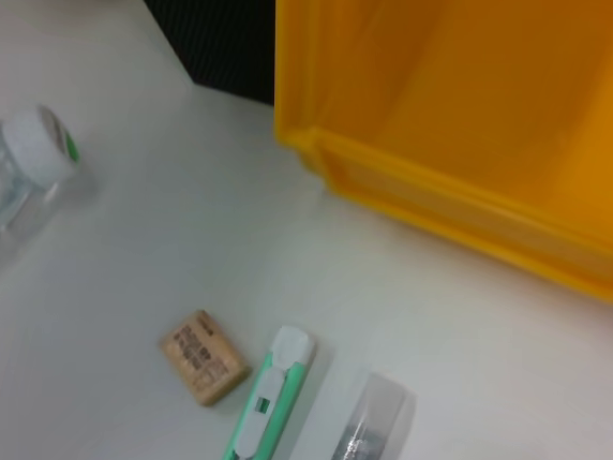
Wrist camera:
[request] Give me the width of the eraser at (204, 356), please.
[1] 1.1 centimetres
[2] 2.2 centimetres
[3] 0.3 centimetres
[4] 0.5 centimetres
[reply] [2]
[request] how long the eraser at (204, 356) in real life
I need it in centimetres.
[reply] 3.2 centimetres
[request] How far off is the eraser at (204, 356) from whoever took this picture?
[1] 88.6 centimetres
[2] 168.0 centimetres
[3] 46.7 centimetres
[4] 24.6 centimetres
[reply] [4]
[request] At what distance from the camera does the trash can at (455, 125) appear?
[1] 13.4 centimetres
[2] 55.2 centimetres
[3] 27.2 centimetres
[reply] [3]
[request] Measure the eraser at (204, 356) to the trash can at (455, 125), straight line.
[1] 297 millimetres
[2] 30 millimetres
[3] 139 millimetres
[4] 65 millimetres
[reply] [3]
